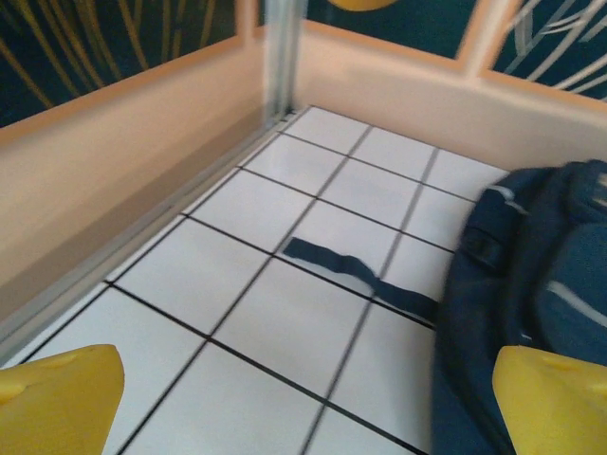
Seen from the camera, of the student bag near [541, 284] and the white tiled table near [237, 332] the further one is the white tiled table.
Seen from the camera, of the surface at [126, 374] and the surface at [139, 78] the further one is the surface at [139, 78].
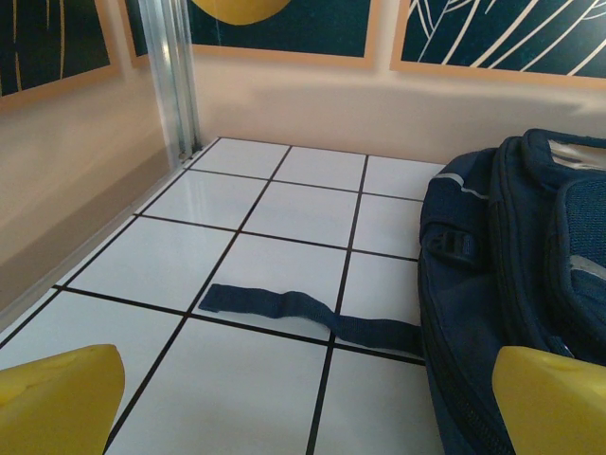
Seen from the camera, of the surface at [103, 62] and the blue strap near [305, 304] the further one is the surface at [103, 62].
Seen from the camera, of the surface at [558, 142] and the surface at [133, 318] the further one is the surface at [558, 142].
